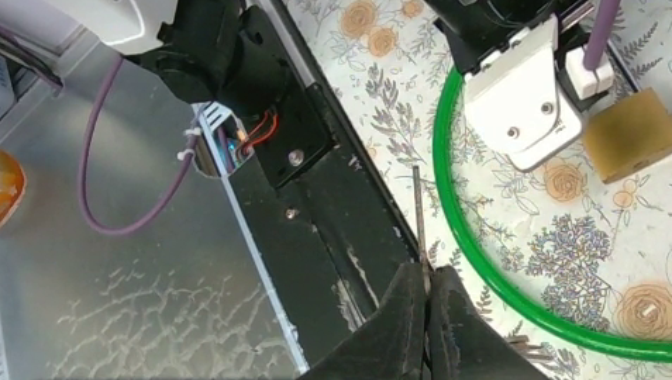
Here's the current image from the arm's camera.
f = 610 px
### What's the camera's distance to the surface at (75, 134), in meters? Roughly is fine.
Looks like 0.76 meters.

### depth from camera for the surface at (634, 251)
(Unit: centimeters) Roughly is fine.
I'd say 37 centimeters.

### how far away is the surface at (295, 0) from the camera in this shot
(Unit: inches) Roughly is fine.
I'd say 24 inches.

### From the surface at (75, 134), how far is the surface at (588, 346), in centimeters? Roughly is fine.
Looks like 63 centimeters.

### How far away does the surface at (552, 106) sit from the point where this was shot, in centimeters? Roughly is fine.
27 centimeters or so.

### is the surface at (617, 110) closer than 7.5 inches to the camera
nope

